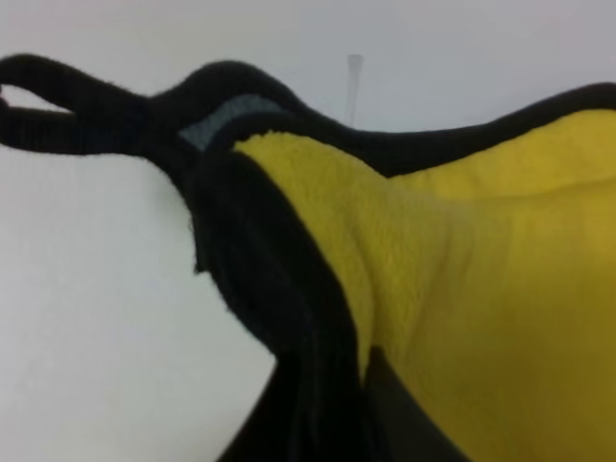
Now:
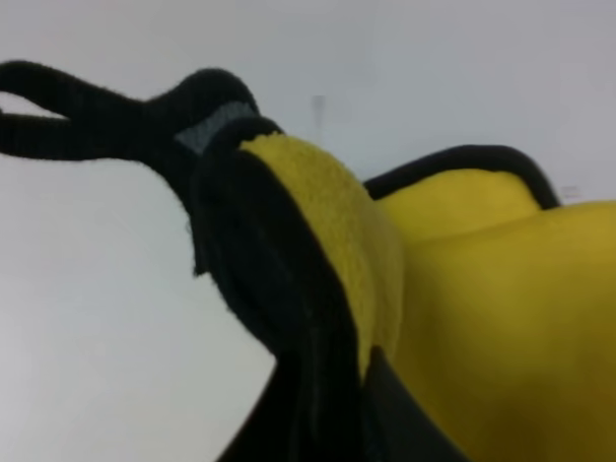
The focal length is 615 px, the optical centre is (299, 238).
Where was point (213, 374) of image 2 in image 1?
[205, 369]
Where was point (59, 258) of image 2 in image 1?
[34, 211]
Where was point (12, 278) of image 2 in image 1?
out of view
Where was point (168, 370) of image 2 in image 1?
[153, 359]
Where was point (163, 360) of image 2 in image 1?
[148, 347]
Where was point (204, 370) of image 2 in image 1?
[195, 363]
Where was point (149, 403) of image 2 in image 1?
[126, 396]
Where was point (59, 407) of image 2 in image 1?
[16, 390]
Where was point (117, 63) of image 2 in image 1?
out of view
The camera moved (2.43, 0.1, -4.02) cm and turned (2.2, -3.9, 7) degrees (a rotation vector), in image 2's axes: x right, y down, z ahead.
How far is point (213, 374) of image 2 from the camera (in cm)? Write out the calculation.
Match in image 1: (205, 369)
Lens distortion: small
Corrected for the turn = (205, 369) rotated by (-2.2, 3.9, -7) degrees = (265, 401)
Disparity in x = 265 − 213 = 52 px
Pixels from centre = 265 − 299 = -34 px
Depth = (focal length × move right − pixels from centre × move ahead) / disparity = (615 × 2.43 − (-34) × (-4.02)) / 52 = (1494.45 − 136.68) / 52 = 1357.77 / 52 = 26.1 cm
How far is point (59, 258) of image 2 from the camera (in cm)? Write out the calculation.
Match in image 1: (34, 211)
Lens distortion: small
Corrected for the turn = (34, 211) rotated by (-2.2, 3.9, -7) degrees = (82, 264)
Disparity in x = 82 − 59 = 23 px
Pixels from centre = 82 − 299 = -217 px
Depth = (focal length × move right − pixels from centre × move ahead) / disparity = (615 × 2.43 − (-217) × (-4.02)) / 23 = (1494.45 − 872.34) / 23 = 622.11 / 23 = 27.0 cm
